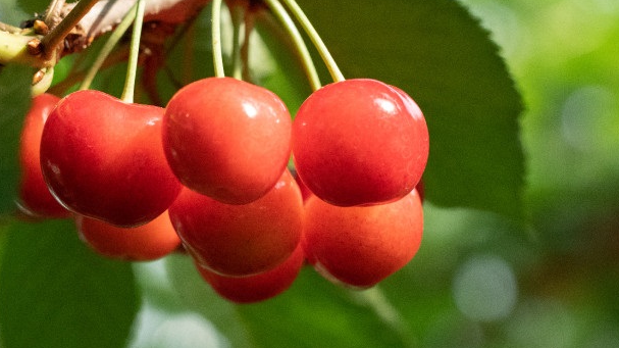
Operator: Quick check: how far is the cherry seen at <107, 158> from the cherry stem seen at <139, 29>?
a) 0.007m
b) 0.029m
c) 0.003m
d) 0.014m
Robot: b
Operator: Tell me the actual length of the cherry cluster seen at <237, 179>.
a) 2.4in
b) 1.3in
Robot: a
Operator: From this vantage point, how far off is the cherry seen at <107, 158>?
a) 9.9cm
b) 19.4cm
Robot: b
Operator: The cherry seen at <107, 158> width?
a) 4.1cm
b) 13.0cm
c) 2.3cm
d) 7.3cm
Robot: c
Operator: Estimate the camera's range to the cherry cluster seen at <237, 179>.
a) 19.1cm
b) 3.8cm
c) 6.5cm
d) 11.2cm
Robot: a
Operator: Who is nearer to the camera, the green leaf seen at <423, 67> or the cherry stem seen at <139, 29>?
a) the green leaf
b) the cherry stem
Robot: b
